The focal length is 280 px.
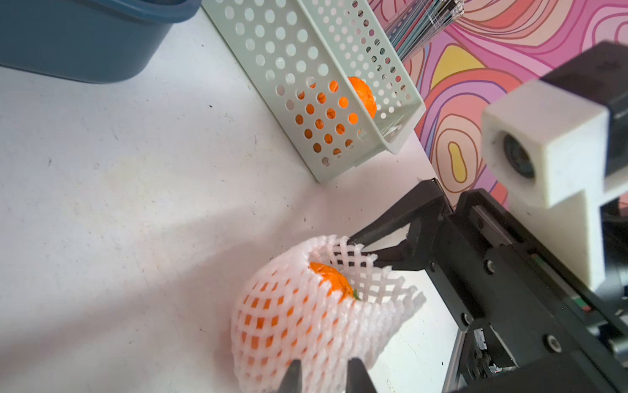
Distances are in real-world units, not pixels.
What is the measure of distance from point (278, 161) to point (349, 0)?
0.311 metres

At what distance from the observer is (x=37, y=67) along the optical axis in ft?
0.468

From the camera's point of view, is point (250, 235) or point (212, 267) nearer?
point (212, 267)

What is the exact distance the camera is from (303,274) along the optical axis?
0.130 meters

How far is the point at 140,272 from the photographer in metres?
0.142

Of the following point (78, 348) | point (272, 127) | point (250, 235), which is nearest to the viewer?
point (78, 348)

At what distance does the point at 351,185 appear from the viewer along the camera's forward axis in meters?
0.337

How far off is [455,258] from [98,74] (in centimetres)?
22.7

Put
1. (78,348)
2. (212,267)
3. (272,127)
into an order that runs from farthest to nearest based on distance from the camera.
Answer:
1. (272,127)
2. (212,267)
3. (78,348)

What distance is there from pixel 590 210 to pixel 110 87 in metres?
0.237

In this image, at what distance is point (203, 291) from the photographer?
0.160m

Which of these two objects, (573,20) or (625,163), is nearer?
(625,163)

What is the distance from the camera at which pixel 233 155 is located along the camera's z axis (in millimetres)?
222

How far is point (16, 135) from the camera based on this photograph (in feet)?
0.434

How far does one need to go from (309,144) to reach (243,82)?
8.0 centimetres

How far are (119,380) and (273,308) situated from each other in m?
0.070

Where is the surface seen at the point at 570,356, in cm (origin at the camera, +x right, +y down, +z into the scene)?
(9.6, 5.6, 9.9)

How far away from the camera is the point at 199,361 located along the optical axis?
14.3cm

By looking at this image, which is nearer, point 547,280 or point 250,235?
point 547,280

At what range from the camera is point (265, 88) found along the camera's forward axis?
272 mm

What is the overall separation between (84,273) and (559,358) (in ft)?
0.645

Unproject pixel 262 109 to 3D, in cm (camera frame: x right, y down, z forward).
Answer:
(-4.8, -7.6, 27.5)

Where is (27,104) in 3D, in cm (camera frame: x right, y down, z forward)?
(-13.4, -4.0, 14.1)
